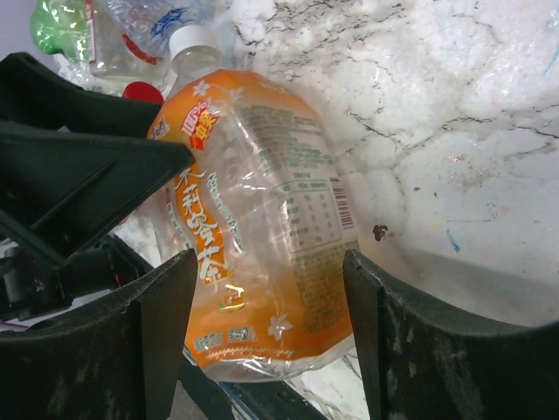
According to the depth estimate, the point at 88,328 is 0.070 meters from the camera.
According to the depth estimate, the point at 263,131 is 0.152 meters from the camera.
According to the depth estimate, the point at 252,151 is 0.150 meters from the camera.
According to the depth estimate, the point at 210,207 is 0.168 meters from the camera.
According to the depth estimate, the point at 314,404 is 0.237 meters from the camera.
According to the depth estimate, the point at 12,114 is 0.199 meters from the camera.
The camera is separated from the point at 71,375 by 0.061 meters.
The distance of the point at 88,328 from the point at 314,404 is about 0.210 meters.
